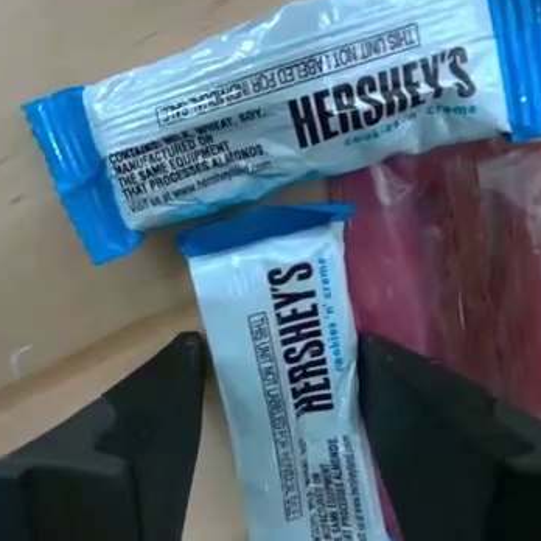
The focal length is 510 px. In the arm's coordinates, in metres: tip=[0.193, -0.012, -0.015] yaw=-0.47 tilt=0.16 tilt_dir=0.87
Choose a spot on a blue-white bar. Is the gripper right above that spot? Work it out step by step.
Blue-white bar: pixel (294, 376)
Spot straight below the gripper: (282, 353)
Offset right in the picture ~ 0.000 m
Offset up in the picture ~ 0.001 m
Picture right, in the arm's axes = (cos(yaw), sin(yaw)) = (cos(-0.47), sin(-0.47)) = (0.892, -0.453)
Picture up, in the arm's axes = (-sin(yaw), cos(yaw)) = (0.453, 0.892)
Move = offset right * picture right + offset up * picture up = 0.000 * (0.892, -0.453) + 0.001 * (0.453, 0.892) = (0.000, 0.001) m
Goal = tip + move = (0.193, -0.012) + (0.000, 0.001) = (0.193, -0.011) m
Length of the move = sqrt(0.000**2 + 0.001**2) = 0.001 m
Lined up (within 0.02 m)? 0.001 < 0.02, so yes
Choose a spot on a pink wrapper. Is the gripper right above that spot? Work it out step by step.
Pink wrapper: pixel (527, 277)
Spot straight below the gripper: (282, 353)
Offset right in the picture ~ 0.050 m
Offset up in the picture ~ 0.017 m
Picture right, in the arm's axes = (cos(yaw), sin(yaw)) = (cos(-0.47), sin(-0.47)) = (0.892, -0.453)
Picture up, in the arm's axes = (-sin(yaw), cos(yaw)) = (0.453, 0.892)
Move = offset right * picture right + offset up * picture up = 0.050 * (0.892, -0.453) + 0.017 * (0.453, 0.892) = (0.052, -0.007) m
Goal = tip + move = (0.193, -0.012) + (0.052, -0.007) = (0.245, -0.019) m
Length of the move = sqrt(0.052**2 + (-0.007)**2) = 0.052 m
Lined up (within 0.02 m)? 0.052 >= 0.02, so no
